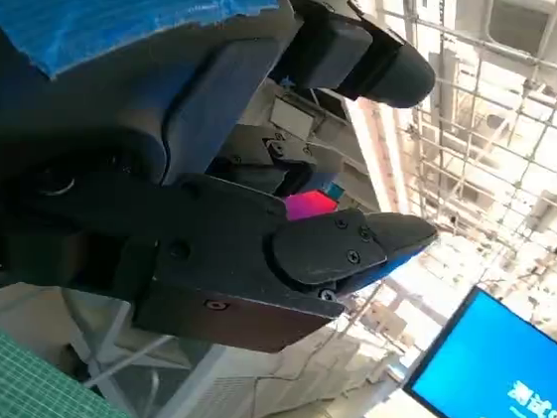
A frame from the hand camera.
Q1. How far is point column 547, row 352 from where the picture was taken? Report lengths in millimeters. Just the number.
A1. 1016

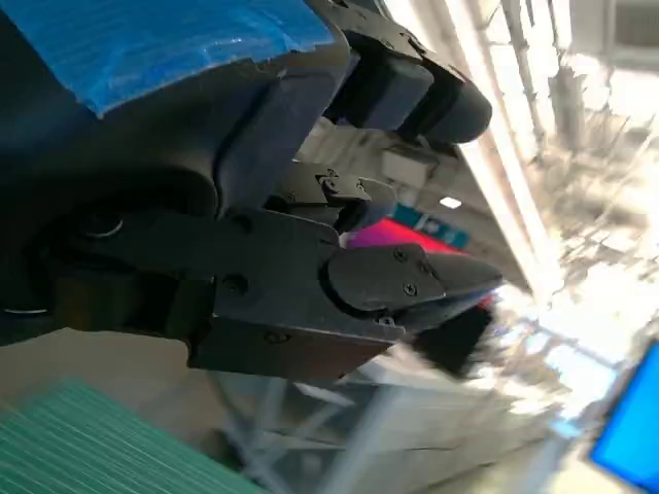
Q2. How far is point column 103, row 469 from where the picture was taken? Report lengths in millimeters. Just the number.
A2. 330

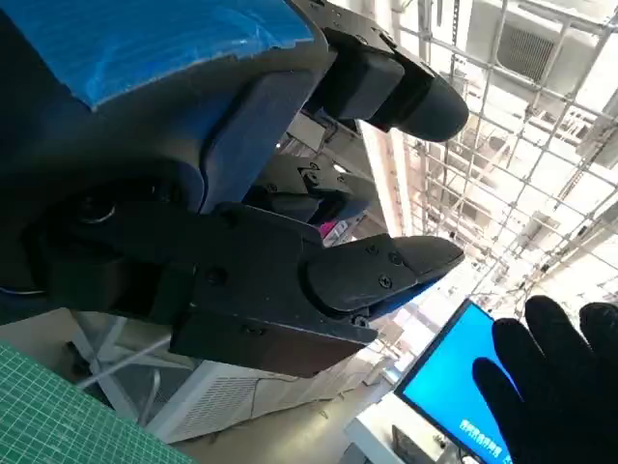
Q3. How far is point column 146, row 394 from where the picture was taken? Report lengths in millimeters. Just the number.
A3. 1395

